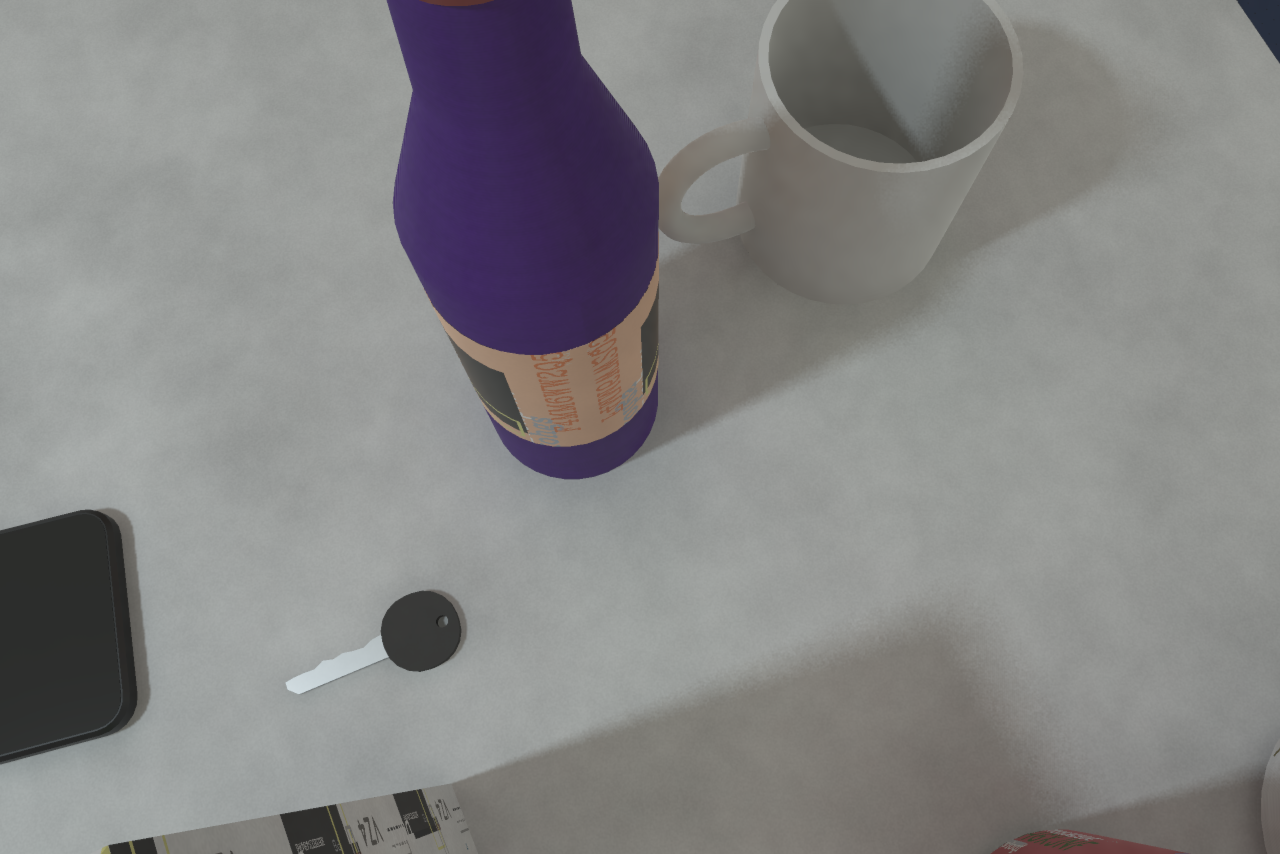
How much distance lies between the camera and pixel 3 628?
1.060 feet

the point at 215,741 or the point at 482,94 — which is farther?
the point at 215,741

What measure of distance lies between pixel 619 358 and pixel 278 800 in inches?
7.24

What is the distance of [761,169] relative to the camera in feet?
1.04

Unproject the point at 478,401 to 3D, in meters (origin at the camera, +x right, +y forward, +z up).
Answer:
(-0.058, 0.354, 0.009)

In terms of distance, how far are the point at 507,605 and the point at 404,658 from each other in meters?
0.04

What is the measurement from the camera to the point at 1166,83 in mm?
390

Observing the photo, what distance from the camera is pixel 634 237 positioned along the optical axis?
213 mm

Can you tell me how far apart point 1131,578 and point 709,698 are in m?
0.15

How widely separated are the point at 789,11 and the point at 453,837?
10.52 inches

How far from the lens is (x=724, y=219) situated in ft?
1.13

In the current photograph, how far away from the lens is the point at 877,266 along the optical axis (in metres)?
0.34

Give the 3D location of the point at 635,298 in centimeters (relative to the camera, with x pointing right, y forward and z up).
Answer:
(-0.1, 23.4, 3.0)

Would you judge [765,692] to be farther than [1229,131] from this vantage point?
No

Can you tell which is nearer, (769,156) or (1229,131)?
(769,156)

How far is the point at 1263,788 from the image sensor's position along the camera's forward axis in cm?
30.3

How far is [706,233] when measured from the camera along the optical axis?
343 millimetres
